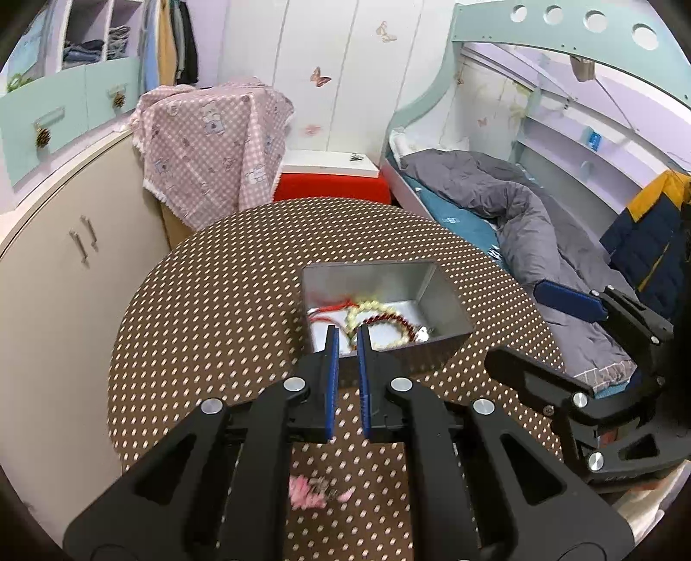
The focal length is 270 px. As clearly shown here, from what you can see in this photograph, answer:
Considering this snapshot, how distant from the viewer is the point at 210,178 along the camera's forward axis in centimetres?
86.1

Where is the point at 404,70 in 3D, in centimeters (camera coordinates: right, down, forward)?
(35.3, -121.8, 129.7)

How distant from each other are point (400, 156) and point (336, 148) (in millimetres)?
429

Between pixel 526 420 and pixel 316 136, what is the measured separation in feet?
5.543

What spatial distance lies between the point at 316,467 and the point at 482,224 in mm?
1211

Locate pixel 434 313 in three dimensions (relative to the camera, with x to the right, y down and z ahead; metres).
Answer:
(0.093, 0.049, 0.271)

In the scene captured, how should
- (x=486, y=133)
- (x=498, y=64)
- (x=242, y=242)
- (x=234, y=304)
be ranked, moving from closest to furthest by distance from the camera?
(x=234, y=304), (x=242, y=242), (x=498, y=64), (x=486, y=133)

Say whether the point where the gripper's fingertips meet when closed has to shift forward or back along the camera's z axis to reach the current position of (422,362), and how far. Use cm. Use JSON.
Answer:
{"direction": "forward", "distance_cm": 8.9}

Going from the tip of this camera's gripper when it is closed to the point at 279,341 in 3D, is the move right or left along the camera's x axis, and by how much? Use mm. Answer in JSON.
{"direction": "left", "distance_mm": 65}

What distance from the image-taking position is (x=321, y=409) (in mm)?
71

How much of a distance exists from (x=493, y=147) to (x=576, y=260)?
4.169 ft

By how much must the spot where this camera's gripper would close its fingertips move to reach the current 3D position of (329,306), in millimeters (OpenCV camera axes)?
(-18, 6, 148)

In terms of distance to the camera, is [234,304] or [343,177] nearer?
[234,304]

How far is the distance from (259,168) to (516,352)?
3.048 feet

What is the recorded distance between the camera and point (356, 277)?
0.847 ft

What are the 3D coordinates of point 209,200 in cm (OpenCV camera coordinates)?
(-52.9, -25.9, 90.8)

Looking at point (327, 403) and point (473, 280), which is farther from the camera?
point (473, 280)

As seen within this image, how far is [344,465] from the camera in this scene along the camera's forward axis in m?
0.167

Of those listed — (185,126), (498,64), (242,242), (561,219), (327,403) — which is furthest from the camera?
(498,64)

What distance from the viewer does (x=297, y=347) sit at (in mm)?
244

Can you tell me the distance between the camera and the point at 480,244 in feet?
3.240

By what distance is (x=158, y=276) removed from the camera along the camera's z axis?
0.270 m

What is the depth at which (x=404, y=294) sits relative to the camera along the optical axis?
295 millimetres

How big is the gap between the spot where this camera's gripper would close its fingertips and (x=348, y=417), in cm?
11.5

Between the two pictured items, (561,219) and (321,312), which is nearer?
(321,312)

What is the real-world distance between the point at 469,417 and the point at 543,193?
1.631 metres

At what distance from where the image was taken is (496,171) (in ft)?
4.431
